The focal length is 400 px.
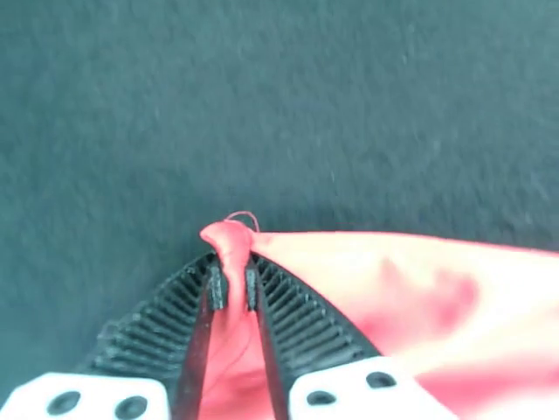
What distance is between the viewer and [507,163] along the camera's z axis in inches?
5.32

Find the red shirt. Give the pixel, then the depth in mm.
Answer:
(393,280), 136 mm

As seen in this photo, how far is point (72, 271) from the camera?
0.15 metres

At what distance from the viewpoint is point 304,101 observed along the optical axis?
0.14m

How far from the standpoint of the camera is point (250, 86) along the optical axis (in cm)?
13.5

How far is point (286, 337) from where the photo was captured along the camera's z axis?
92 mm

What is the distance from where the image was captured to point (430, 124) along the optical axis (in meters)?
0.13

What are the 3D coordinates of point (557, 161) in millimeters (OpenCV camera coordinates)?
(96, -14, 133)

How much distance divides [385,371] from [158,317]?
0.171 feet

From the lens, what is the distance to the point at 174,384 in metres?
0.08

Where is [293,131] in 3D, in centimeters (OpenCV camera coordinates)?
(0.8, -2.5, 13.7)

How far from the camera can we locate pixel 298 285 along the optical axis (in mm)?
110

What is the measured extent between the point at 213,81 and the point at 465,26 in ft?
0.28

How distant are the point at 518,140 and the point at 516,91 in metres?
0.02

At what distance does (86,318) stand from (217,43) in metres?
0.11
